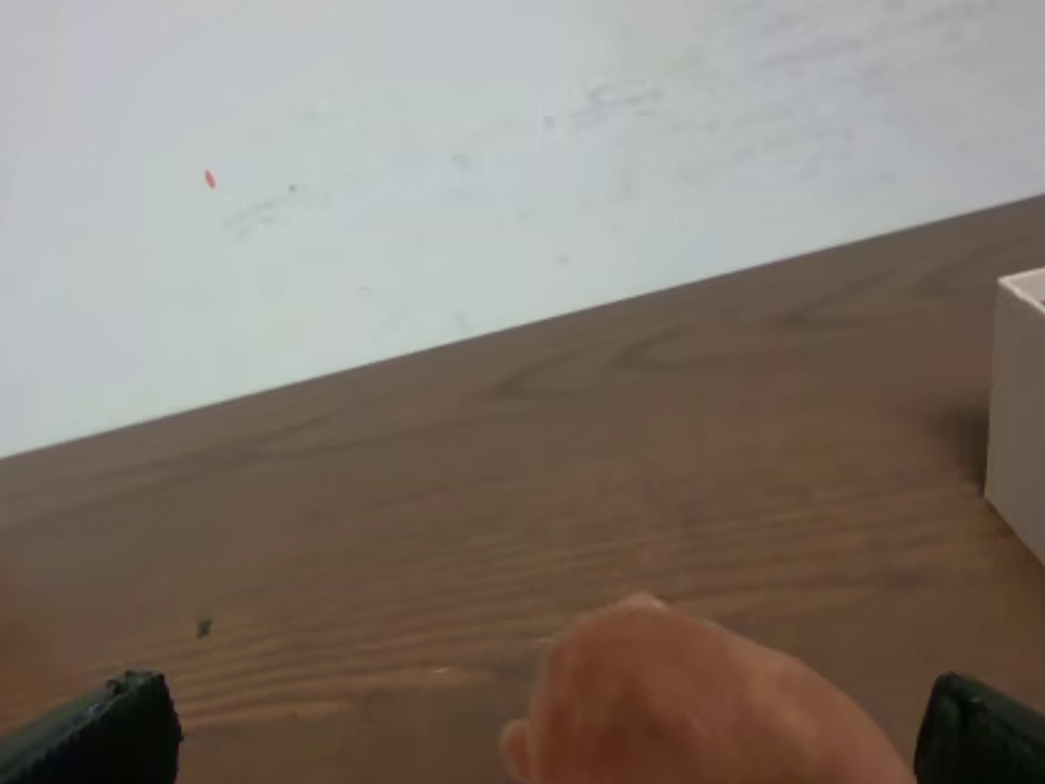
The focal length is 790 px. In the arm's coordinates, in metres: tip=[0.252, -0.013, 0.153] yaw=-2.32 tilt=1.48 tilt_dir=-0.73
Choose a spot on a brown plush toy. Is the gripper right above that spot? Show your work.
Brown plush toy: pixel (705, 763)
Going straight down, the gripper lands: below the picture
Offset right in the picture ≈ 0.021 m
Offset up in the picture ≈ 0.051 m
Picture right, in the arm's axes = (cos(yaw), sin(yaw)) = (cos(-2.32), sin(-2.32)) = (-0.681, -0.732)
Picture up, in the arm's axes = (-sin(yaw), cos(yaw)) = (0.732, -0.681)
Move = offset right * picture right + offset up * picture up = 0.021 * (-0.681, -0.732) + 0.051 * (0.732, -0.681) = (0.023, -0.050) m
Goal = tip + move = (0.252, -0.013) + (0.023, -0.050) = (0.275, -0.063) m
Distance to move = sqrt(0.023^2 + (-0.050)^2) = 0.055 m
Lined up (within 0.02 m)? 0.055 >= 0.02, so no
